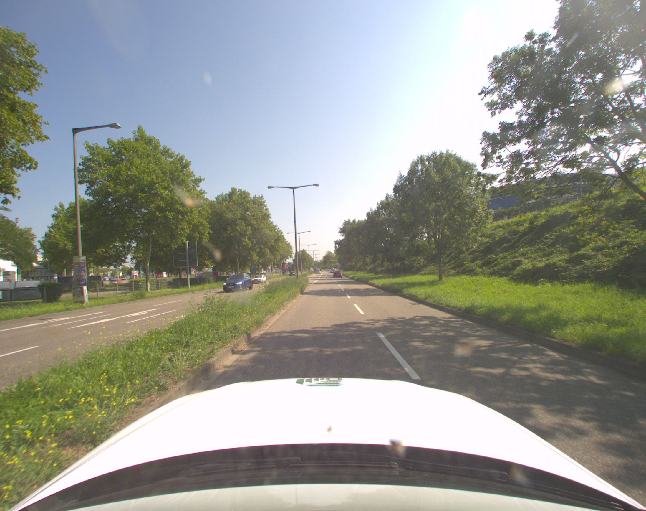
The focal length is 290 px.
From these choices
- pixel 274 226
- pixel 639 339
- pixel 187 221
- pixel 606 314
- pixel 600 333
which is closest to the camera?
pixel 639 339

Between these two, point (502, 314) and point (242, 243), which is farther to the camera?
point (242, 243)

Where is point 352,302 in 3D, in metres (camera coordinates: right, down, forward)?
(1.37, 2.21, 13.53)

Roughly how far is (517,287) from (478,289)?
1615 millimetres

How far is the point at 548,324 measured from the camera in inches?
241

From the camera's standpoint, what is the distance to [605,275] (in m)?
11.6

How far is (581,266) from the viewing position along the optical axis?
12755 millimetres

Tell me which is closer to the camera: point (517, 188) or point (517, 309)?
point (517, 309)

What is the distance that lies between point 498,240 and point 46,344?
1099 inches

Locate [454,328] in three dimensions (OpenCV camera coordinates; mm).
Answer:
(3322, 1831, 7292)

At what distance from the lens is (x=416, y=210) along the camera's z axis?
66.5 feet

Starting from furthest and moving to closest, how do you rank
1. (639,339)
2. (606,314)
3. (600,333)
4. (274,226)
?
(274,226) > (606,314) > (600,333) > (639,339)

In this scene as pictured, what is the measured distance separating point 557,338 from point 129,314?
556 inches

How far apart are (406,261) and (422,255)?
2.33 meters

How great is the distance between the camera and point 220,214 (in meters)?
42.9

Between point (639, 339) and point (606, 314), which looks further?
point (606, 314)

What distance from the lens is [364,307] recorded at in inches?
449

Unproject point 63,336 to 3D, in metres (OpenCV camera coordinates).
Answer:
(-7.09, 2.18, 7.48)

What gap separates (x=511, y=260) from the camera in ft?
60.8

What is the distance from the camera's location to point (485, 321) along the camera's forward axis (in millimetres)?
7804

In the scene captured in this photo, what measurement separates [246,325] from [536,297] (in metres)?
10.1

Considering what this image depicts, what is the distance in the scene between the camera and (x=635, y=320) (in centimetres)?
621

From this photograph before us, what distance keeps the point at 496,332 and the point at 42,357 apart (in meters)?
9.62
